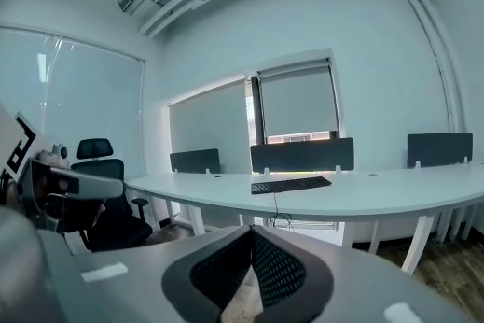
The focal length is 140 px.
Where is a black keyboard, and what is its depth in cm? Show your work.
Pixel: (316, 182)
Edges: (250, 189), (329, 181)
Size in pixels = √((329 - 250)² + (189 - 181)²) = 79 px
Actual size ≈ 44.0 cm
Distance = focal length · actual size / size in pixels = 140 · 44.0 / 79 = 78.0 cm
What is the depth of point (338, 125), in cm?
114.4
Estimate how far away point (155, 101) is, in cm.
161.4
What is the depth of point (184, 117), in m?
1.68
